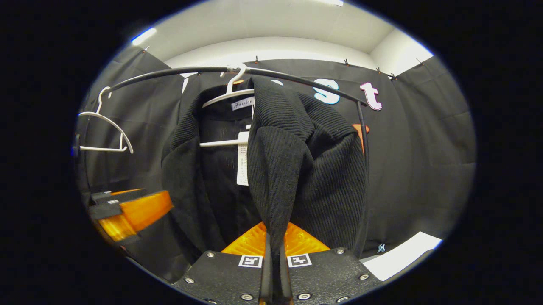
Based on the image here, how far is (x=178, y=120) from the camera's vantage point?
89.8cm

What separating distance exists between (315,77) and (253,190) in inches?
42.02

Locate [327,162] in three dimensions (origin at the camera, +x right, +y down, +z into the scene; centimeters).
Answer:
(6.3, 0.9, 14.4)

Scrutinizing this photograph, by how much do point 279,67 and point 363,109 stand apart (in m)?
0.759

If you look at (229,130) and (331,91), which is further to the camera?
(331,91)

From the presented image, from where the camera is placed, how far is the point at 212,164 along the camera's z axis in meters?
0.239

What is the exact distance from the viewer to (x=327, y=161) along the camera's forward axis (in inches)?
5.68

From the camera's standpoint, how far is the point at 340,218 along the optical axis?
5.26 inches

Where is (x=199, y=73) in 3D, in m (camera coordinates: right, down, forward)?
(-0.717, -0.916, 0.957)

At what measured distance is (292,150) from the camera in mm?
141

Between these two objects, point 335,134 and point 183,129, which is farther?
point 183,129

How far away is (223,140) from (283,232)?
0.649ft

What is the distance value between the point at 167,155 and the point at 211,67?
22.6cm

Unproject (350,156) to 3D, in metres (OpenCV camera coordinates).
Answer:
(0.094, 0.001, 0.144)

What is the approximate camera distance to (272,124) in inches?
5.97

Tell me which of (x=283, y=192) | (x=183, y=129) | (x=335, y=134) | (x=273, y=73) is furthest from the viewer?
(x=273, y=73)

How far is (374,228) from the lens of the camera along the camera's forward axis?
78.5 cm

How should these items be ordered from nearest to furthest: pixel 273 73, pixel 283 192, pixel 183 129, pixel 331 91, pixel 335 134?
pixel 283 192
pixel 335 134
pixel 183 129
pixel 273 73
pixel 331 91

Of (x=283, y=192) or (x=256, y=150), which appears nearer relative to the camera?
(x=283, y=192)

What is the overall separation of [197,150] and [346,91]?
104.8cm

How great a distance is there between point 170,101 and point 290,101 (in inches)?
45.07

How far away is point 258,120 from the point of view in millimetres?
163

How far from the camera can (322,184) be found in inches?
5.89
